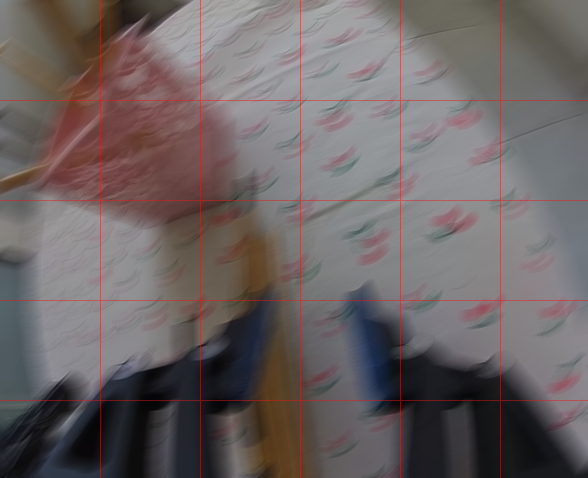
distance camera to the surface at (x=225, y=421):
13.8 cm
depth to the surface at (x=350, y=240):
13.3 cm
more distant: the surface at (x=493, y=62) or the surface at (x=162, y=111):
the surface at (x=493, y=62)
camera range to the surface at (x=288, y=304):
13.9 cm
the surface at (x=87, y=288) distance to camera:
21.6 cm
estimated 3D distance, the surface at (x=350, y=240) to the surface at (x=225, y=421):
13.0 cm
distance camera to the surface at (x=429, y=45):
40.3 cm
